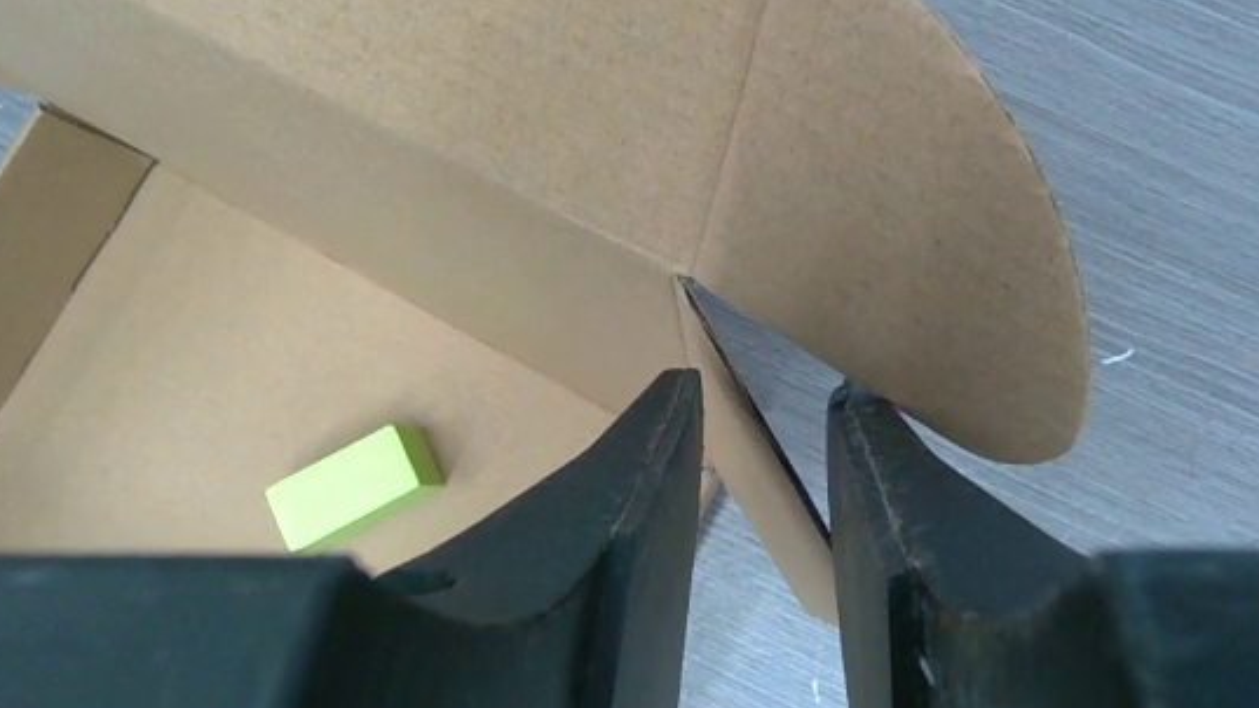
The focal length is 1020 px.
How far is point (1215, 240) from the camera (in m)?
0.378
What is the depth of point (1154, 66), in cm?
39.0
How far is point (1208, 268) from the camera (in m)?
0.376
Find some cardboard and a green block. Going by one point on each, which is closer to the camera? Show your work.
Cardboard: at (470, 57), depth ~ 12.7 cm
Green block: at (378, 474), depth ~ 34.8 cm
Compare the depths: 12.7 < 34.8
Answer: cardboard
